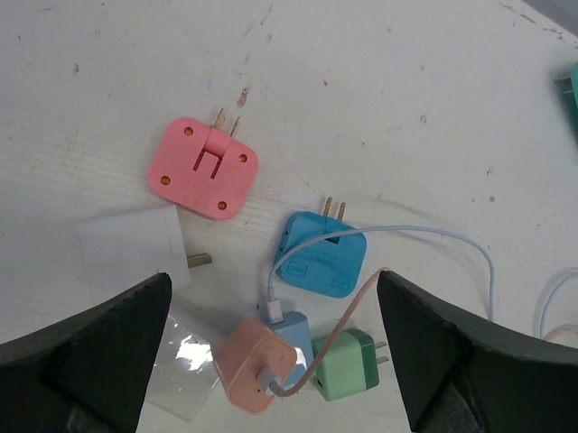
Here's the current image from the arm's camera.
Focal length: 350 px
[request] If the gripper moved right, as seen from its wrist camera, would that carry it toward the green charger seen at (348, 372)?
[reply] yes
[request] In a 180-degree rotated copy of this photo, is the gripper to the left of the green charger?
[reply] no
